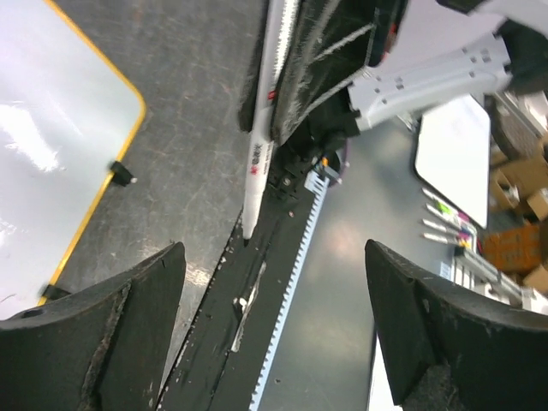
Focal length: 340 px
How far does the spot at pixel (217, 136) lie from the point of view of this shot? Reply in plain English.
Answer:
The distance between the lens and the spot at pixel (217, 136) is 523 mm.
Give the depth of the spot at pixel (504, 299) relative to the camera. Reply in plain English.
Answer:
The distance between the lens and the spot at pixel (504, 299) is 844 mm.
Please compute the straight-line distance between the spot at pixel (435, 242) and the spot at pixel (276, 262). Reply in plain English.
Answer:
The real-world distance between the spot at pixel (435, 242) and the spot at pixel (276, 262) is approximately 423 mm.
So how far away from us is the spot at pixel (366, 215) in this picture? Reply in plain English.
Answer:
The spot at pixel (366, 215) lies at roughly 655 mm from the camera.
